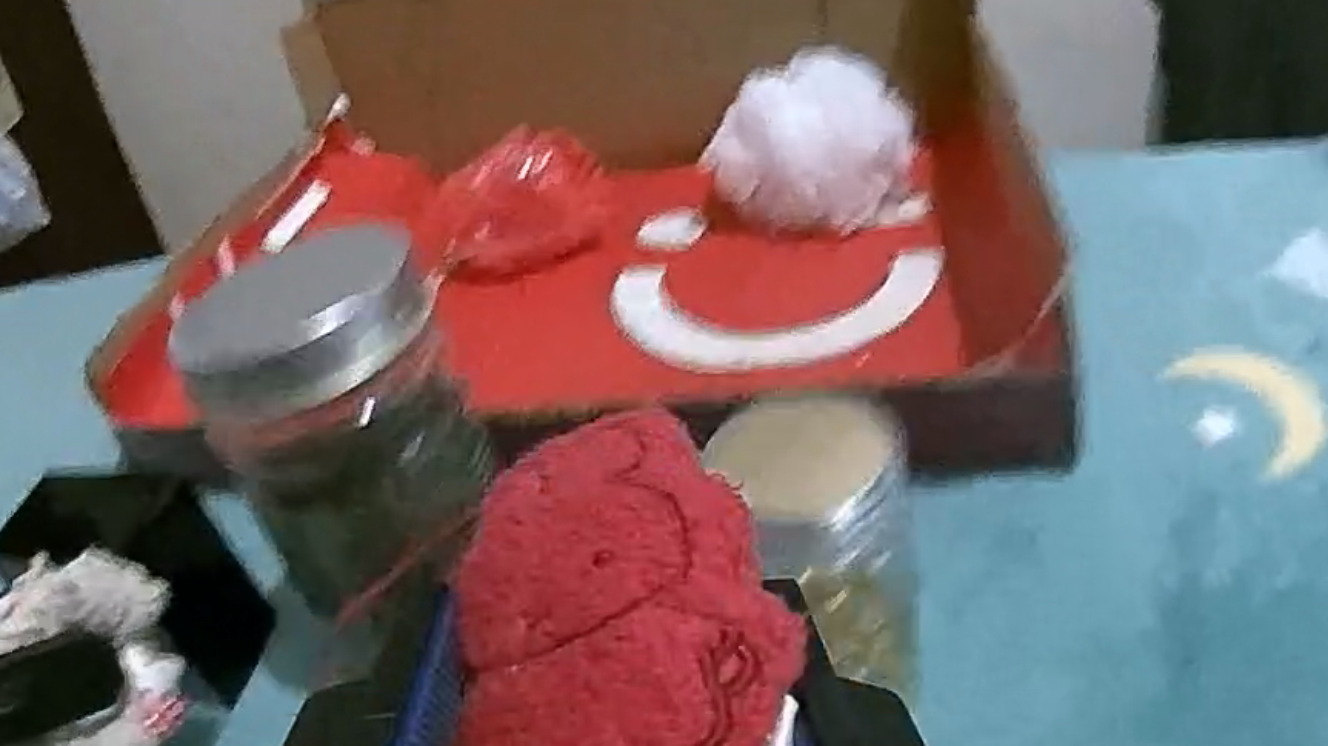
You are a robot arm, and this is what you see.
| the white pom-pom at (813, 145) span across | 85 millimetres |
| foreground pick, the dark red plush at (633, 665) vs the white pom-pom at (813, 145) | the dark red plush |
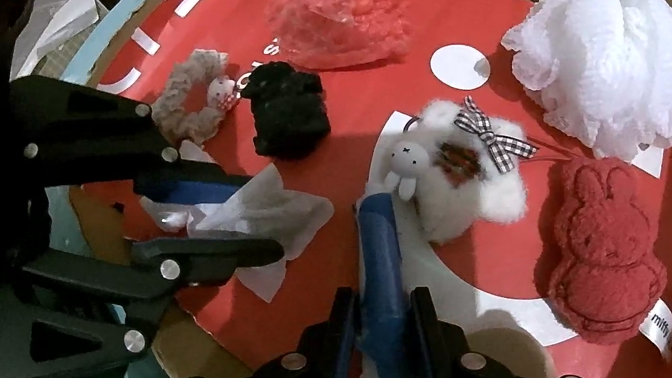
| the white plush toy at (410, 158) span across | 13 millimetres |
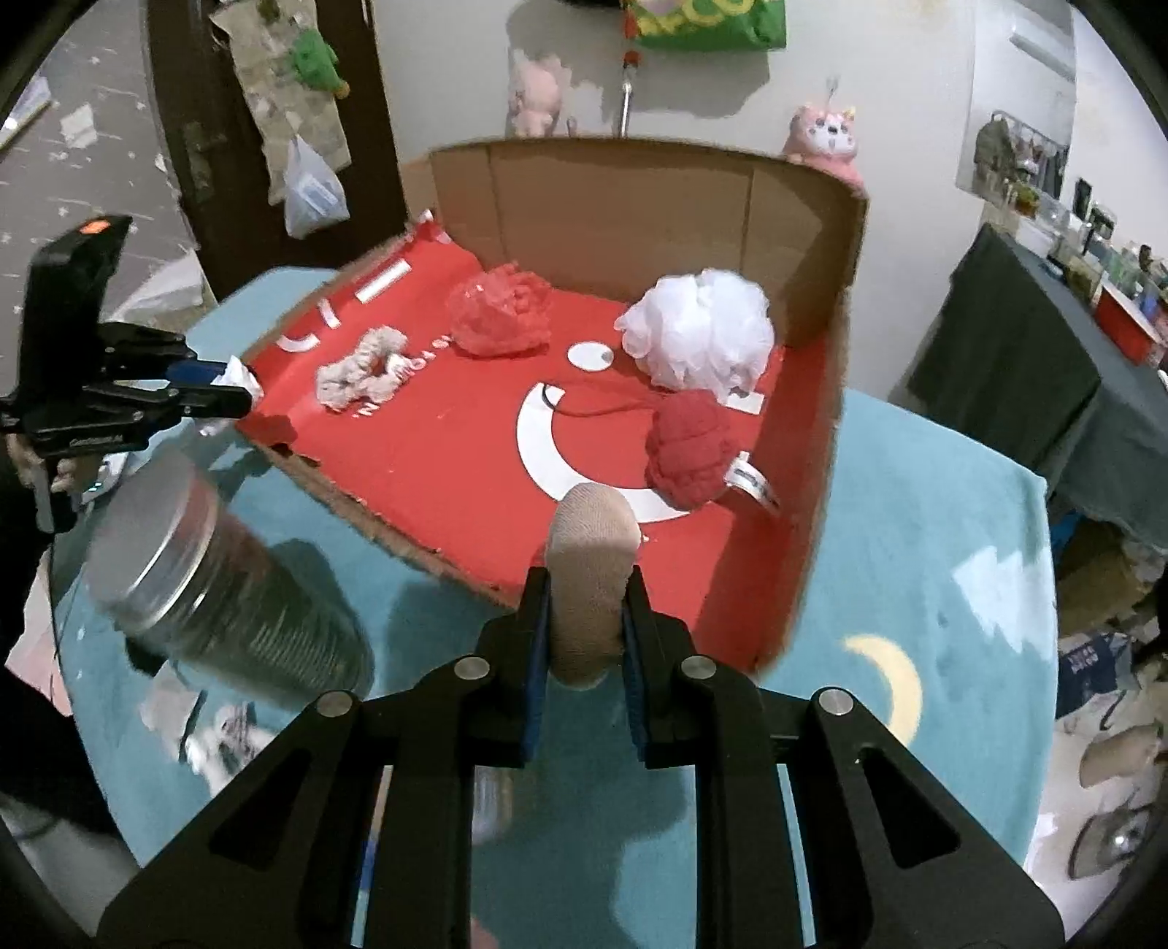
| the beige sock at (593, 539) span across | 18 millimetres |
